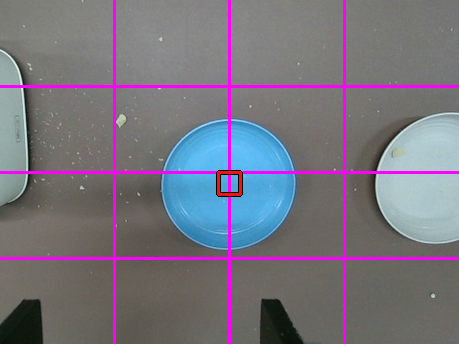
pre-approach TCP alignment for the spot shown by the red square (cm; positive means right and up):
(9, 0)
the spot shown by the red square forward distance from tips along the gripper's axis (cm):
41
